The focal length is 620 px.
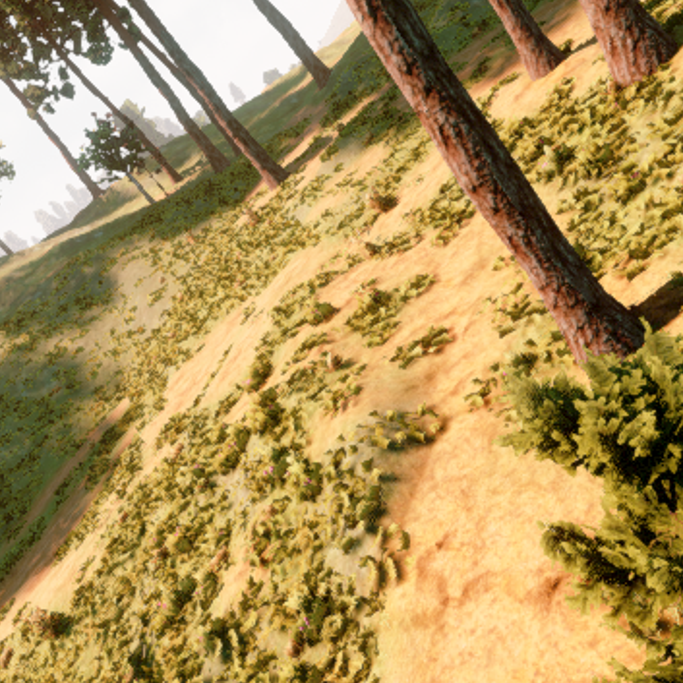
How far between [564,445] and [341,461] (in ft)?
22.7

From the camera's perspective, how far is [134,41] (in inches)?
1378

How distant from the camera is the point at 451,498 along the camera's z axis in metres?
7.67

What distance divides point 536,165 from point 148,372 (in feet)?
56.5

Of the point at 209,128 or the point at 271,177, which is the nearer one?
the point at 271,177

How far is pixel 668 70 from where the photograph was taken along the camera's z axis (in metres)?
10.3

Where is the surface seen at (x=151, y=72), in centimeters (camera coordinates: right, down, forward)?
(-1094, -1561, 3571)

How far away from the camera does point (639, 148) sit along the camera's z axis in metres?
9.83

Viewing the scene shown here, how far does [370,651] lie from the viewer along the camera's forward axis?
7.11 metres

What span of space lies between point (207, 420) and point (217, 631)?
670cm

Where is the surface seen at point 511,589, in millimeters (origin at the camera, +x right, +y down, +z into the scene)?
(1691, 2443, 6152)

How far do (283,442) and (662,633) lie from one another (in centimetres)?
702

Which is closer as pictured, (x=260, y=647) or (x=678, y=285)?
(x=678, y=285)

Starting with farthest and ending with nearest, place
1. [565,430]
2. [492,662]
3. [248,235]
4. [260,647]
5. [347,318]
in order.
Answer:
[248,235]
[347,318]
[260,647]
[492,662]
[565,430]

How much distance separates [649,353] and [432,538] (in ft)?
18.3

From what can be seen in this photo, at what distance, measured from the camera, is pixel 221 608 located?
9.22 m

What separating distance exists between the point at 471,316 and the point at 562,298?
3.43 meters

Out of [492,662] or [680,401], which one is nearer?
[680,401]

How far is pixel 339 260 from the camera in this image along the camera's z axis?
1714 centimetres

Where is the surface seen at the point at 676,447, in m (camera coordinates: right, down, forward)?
(1.03, 0.32, 1.89)

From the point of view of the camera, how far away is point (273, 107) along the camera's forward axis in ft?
153

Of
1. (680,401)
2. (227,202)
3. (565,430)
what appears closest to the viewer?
(680,401)

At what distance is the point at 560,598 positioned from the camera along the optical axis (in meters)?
5.70
